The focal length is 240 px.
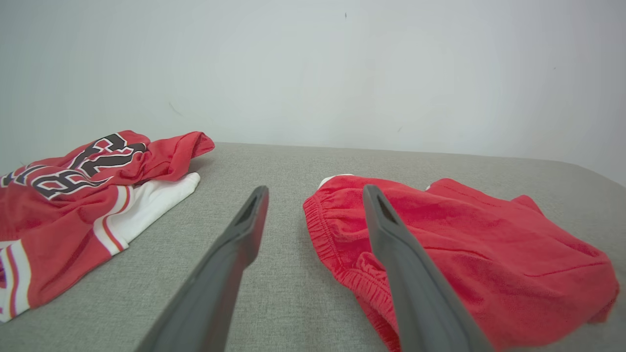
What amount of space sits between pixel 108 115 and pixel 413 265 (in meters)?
0.712

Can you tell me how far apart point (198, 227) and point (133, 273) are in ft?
0.207

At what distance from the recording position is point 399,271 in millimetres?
68

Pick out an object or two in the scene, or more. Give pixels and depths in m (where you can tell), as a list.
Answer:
- garment (465, 234)
- jersey (74, 195): 0.204 m

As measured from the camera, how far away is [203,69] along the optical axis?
1.701ft

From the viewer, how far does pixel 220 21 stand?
48.1cm

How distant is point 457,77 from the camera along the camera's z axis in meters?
0.557

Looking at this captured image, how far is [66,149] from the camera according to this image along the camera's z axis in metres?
0.574

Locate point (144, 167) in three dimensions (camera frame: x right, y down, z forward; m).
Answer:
(-0.186, -0.002, 0.264)

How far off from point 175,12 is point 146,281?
0.514 metres

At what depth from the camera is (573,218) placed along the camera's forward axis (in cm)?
28.3

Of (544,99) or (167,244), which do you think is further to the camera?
(544,99)

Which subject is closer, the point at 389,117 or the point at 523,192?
the point at 523,192

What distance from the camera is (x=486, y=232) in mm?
193

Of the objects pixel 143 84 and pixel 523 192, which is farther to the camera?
pixel 143 84

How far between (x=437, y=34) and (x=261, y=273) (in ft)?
1.928

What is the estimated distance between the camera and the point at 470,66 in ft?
1.789

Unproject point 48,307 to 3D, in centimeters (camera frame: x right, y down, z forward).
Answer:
(-19.1, 10.0, 16.2)
